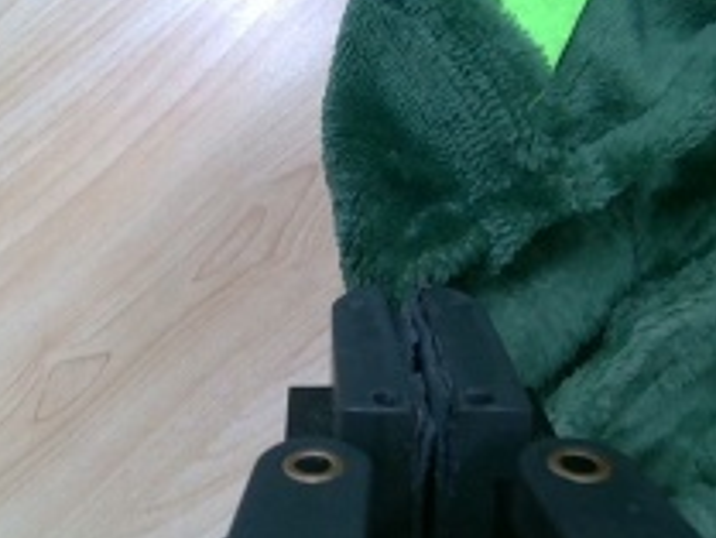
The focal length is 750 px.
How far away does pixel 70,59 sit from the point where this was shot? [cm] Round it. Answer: 31 centimetres
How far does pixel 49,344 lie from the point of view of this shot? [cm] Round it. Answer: 25 centimetres
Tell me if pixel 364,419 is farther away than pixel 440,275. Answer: no
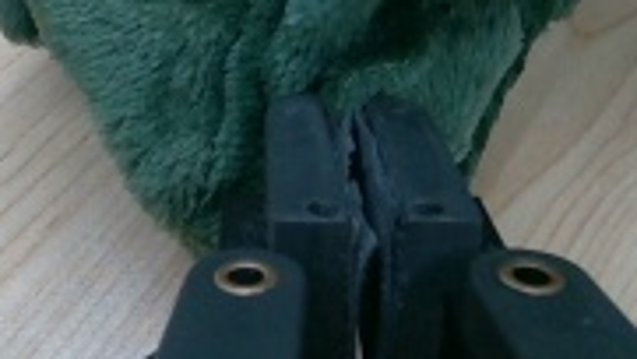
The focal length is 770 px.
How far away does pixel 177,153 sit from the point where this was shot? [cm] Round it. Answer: 10 centimetres
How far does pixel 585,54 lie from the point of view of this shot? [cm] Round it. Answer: 16 centimetres
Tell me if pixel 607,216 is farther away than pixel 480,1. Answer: yes
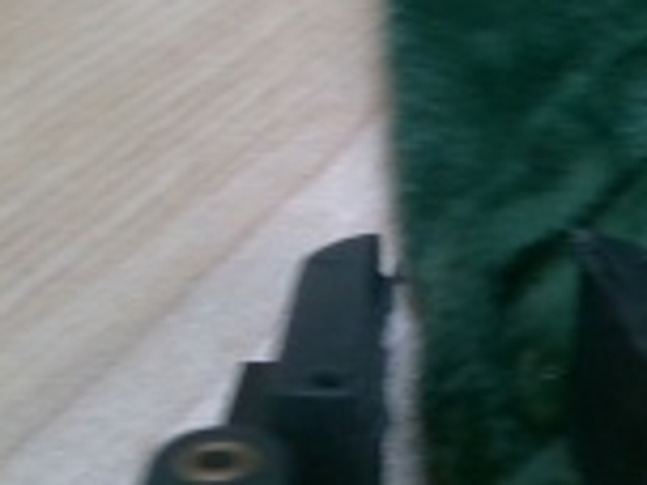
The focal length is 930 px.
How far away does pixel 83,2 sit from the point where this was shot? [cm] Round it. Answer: 13 centimetres
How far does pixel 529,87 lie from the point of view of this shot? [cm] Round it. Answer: 10 centimetres
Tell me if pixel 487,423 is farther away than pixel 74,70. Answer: no
